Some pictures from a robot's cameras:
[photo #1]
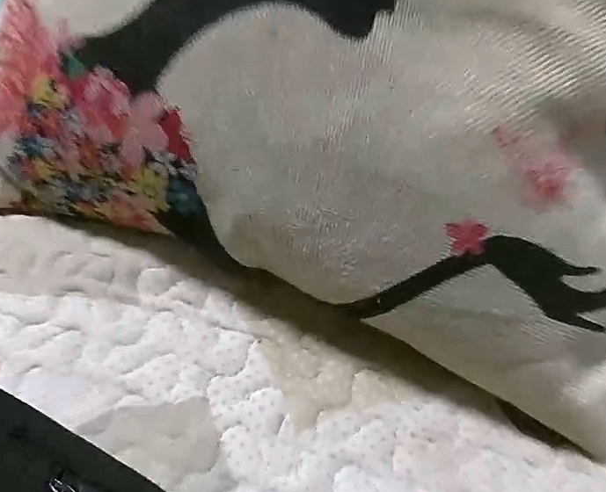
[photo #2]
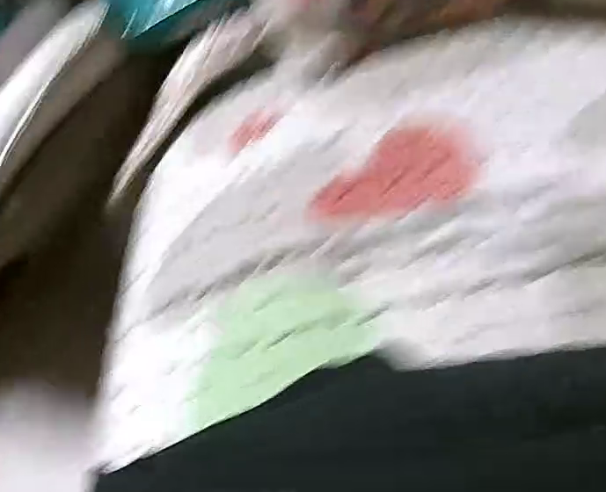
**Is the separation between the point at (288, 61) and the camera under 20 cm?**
No

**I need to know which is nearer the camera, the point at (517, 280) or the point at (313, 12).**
The point at (517, 280)

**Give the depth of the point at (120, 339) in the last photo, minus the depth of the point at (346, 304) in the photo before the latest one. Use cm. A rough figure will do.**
12 cm

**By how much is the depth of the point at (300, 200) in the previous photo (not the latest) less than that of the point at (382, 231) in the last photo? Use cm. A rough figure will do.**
5 cm

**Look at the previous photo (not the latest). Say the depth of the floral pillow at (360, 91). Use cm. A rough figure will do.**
19 cm

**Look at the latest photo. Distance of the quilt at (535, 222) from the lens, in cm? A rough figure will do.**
22 cm

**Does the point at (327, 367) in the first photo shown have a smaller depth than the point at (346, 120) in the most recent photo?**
Yes

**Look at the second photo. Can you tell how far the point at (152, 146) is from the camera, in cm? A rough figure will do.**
43 cm

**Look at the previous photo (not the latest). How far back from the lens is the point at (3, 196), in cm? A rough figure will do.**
28 cm

